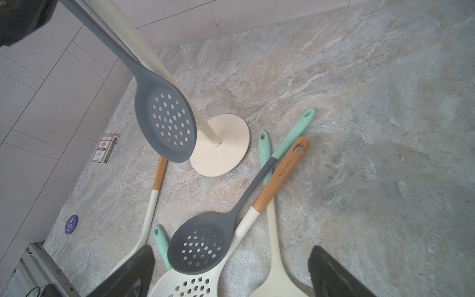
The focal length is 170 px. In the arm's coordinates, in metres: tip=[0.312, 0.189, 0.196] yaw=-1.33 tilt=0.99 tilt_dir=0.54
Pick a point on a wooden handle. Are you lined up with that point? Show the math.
Wooden handle: pixel (292, 158)
Spot straight below the gripper: (282, 249)
Error right in the picture ≈ 0.036 m
Error up in the picture ≈ 0.115 m
Picture right, in the arm's axes = (cos(yaw), sin(yaw)) = (cos(-1.33), sin(-1.33)) = (0.238, -0.971)
Picture up, in the arm's axes = (-sin(yaw), cos(yaw)) = (0.971, 0.238)
Move = error right × picture right + error up × picture up = 0.036 × (0.238, -0.971) + 0.115 × (0.971, 0.238) = (0.120, -0.008) m
Goal = tip + move = (0.312, 0.189) + (0.120, -0.008) = (0.432, 0.181) m
Length of the move = √(0.120² + (-0.008)²) = 0.120 m
Lined up (within 0.02 m)? 0.120 ≥ 0.02, so no
